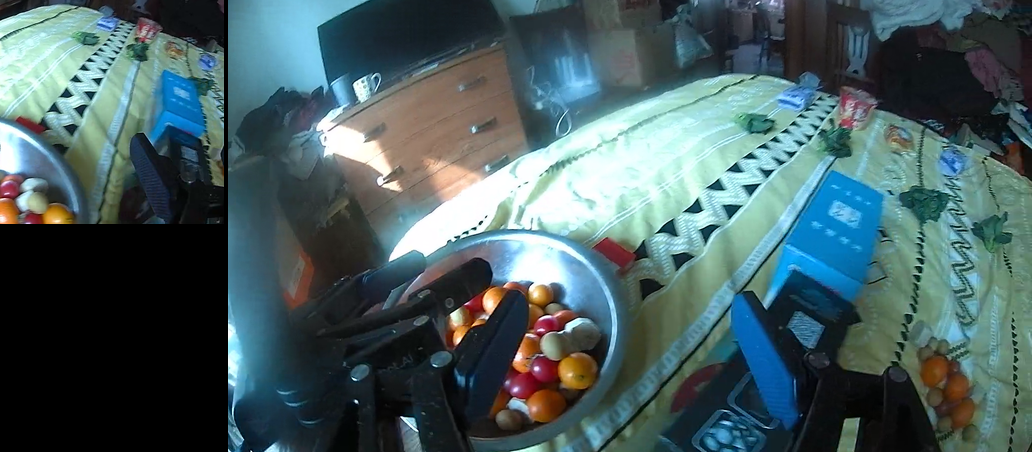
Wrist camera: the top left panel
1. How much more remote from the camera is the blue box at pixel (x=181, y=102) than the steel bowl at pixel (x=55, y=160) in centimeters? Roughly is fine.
8 centimeters
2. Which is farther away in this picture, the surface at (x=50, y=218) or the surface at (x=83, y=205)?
The surface at (x=83, y=205)
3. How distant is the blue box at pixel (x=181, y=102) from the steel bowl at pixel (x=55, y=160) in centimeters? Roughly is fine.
23 centimeters
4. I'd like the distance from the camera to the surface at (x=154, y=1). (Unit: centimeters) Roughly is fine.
181 centimeters
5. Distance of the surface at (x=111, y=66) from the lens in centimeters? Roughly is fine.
72 centimeters
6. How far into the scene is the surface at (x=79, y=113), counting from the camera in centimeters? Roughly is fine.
48 centimeters
